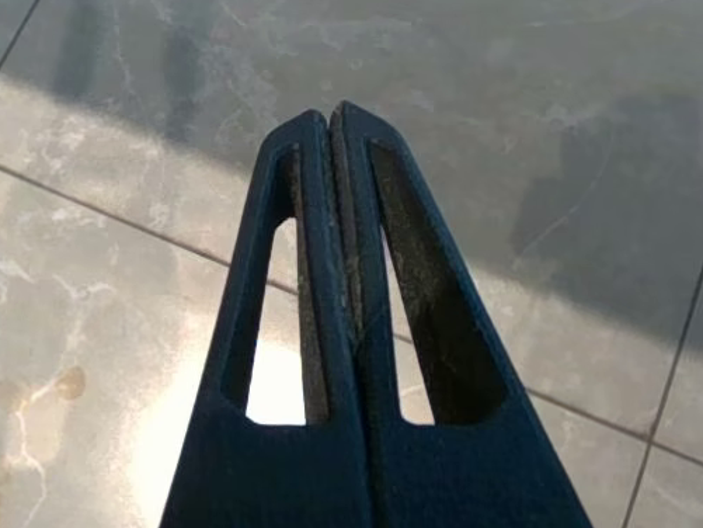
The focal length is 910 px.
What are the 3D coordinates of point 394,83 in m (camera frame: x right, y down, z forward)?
(0.033, -0.143, 0.713)

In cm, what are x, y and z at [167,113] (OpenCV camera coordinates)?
(-14.9, -12.1, 70.5)

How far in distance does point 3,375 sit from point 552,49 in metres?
0.493

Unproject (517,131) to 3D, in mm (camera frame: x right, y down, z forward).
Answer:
(125, -103, 703)

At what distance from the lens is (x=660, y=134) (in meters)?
0.701

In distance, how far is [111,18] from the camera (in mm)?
723

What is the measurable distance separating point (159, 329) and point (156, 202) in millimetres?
99

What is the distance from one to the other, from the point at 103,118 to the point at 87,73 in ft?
0.142

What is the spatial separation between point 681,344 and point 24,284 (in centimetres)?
48.4

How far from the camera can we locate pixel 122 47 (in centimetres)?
71.8

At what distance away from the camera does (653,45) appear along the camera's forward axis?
719 mm

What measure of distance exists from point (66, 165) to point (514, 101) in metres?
0.357

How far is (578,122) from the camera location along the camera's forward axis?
2.311 ft

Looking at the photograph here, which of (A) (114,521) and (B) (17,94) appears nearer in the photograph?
(A) (114,521)

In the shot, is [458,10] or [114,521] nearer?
[114,521]

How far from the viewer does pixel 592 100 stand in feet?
2.325

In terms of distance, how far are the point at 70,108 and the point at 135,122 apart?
5.6 cm

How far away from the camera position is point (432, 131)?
0.702 m

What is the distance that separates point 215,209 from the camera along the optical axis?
2.253 feet

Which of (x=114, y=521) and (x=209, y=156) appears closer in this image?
(x=114, y=521)

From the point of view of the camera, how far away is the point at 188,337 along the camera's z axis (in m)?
0.663
